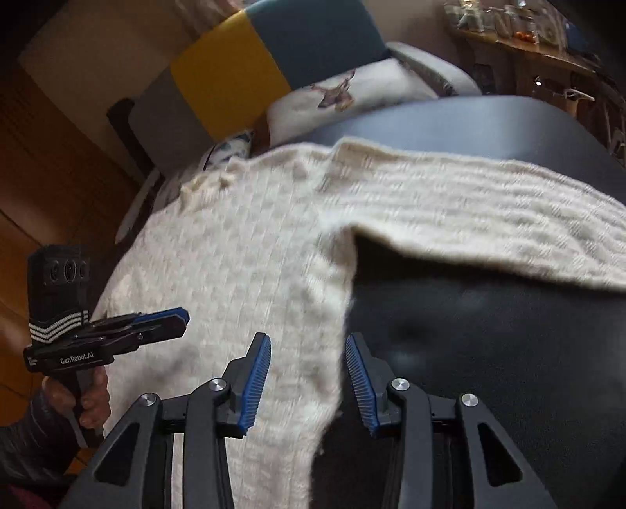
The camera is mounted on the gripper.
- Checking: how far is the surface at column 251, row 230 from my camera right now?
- 10.5 in
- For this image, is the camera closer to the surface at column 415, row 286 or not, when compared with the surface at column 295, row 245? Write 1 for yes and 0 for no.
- 1
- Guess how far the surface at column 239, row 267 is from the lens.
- 9.7 in
